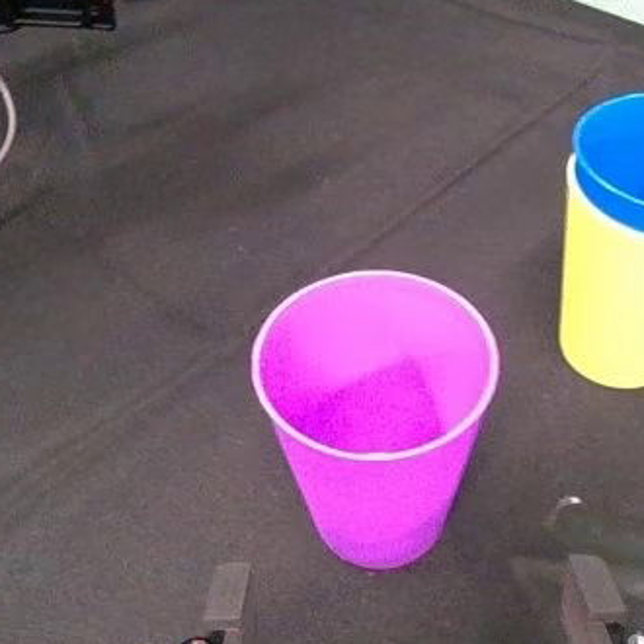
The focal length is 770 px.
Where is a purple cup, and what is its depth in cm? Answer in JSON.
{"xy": [377, 363], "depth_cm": 24.6}
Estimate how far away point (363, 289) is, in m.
0.224
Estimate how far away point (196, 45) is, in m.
0.482
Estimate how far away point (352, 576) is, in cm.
24.7
